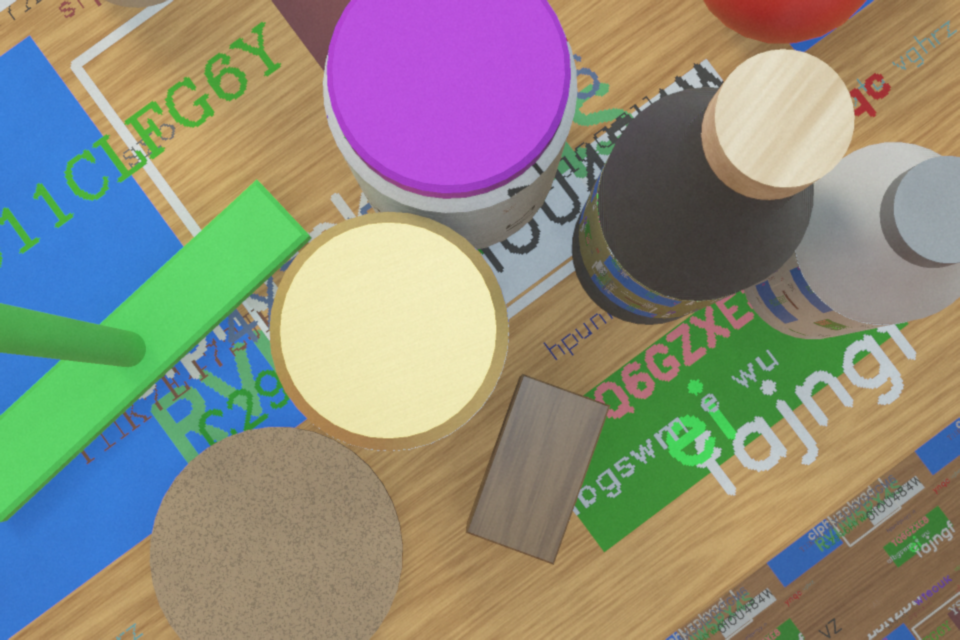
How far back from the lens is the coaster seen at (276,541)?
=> About 50.0 cm
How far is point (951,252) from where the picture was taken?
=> About 36.0 cm
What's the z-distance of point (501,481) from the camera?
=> About 46.2 cm
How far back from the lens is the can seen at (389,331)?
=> About 39.9 cm
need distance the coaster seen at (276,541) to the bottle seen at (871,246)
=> About 24.9 cm
